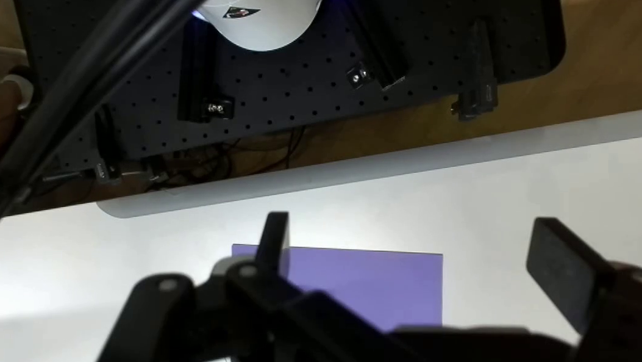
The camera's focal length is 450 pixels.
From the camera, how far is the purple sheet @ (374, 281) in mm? 674 mm.
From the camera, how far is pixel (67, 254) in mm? 767 mm.
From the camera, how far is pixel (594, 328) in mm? 88 mm.
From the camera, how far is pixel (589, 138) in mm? 596 mm.
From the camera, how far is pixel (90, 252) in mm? 758 mm.
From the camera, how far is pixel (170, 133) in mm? 693 mm.
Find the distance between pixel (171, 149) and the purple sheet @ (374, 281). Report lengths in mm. roughly 373 mm
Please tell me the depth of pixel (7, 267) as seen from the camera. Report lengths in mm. Somewhere near 792 mm.
